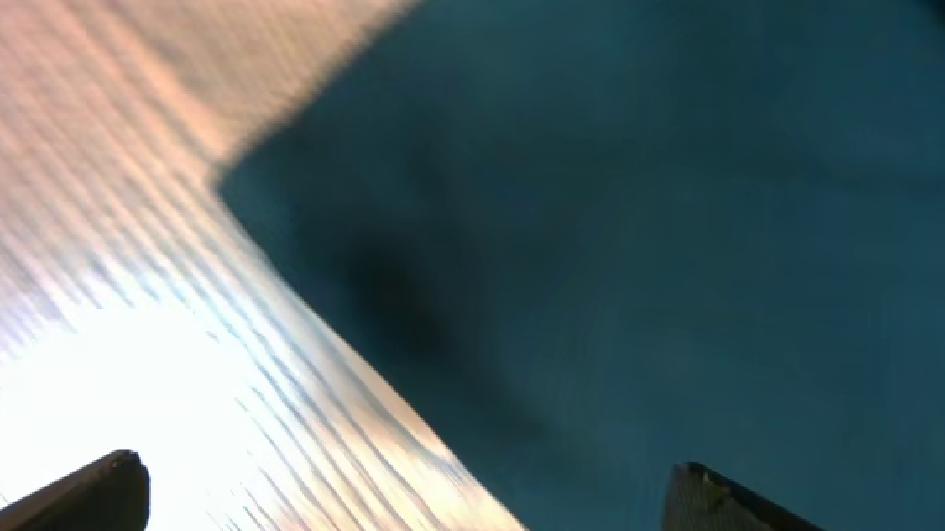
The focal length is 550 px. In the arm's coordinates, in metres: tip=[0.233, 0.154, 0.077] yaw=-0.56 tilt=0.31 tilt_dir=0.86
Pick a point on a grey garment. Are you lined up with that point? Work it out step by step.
Grey garment: at (593, 204)
Spot straight below the gripper: (395, 352)
Gap right in the picture: about 0.063 m
Gap up in the picture: about 0.050 m
Picture right, in the arm's axes = (cos(yaw), sin(yaw)) = (cos(-0.56), sin(-0.56)) = (0.847, -0.531)
Picture up, in the arm's axes = (-sin(yaw), cos(yaw)) = (0.531, 0.847)
Move = gap right * picture right + gap up * picture up = 0.063 * (0.847, -0.531) + 0.050 * (0.531, 0.847) = (0.080, 0.009) m
New position = tip + move = (0.233, 0.154) + (0.080, 0.009) = (0.313, 0.163) m
Length of the move = sqrt(0.080^2 + 0.009^2) = 0.081 m
Lined up (within 0.02 m)? 0.081 >= 0.02, so no
